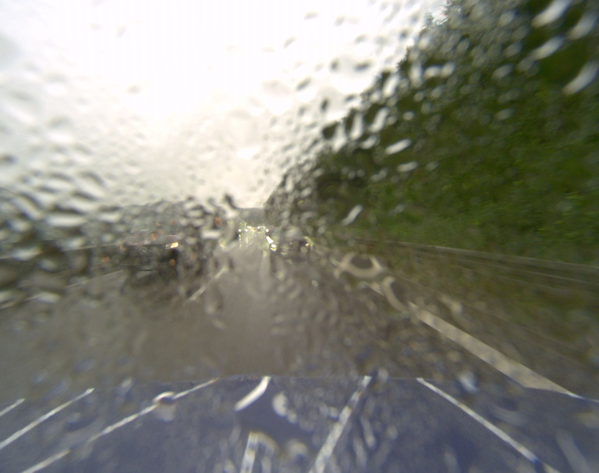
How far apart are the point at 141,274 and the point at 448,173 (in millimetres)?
12833

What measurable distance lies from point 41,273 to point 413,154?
23.1 metres

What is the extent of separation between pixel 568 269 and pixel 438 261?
2203 millimetres

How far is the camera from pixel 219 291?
736cm

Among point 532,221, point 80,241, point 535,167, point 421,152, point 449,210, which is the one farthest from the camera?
point 421,152

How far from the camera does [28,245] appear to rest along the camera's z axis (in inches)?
318

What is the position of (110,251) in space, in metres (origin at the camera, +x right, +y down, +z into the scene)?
(-8.34, 0.68, 12.19)

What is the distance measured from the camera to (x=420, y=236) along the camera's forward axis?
36.0 feet

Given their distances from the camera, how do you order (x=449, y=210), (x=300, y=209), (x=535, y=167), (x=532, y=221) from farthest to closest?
1. (x=300, y=209)
2. (x=449, y=210)
3. (x=532, y=221)
4. (x=535, y=167)

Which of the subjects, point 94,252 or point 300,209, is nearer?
point 94,252

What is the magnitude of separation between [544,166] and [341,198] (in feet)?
171

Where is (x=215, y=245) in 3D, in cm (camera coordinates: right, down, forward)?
(-418, 43, 1406)

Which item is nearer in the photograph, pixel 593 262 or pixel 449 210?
pixel 593 262

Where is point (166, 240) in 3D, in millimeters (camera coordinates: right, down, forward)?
(-4126, 134, 8737)

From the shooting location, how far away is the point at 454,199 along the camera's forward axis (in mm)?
13492

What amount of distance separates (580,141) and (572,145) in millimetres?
188

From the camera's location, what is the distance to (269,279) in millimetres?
8795

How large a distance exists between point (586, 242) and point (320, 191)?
58145 mm

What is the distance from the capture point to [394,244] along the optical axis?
32.8 ft

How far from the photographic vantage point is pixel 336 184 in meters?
62.3

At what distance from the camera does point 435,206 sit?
13.8m

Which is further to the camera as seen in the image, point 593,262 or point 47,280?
point 47,280

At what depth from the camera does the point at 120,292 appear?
24.2 feet
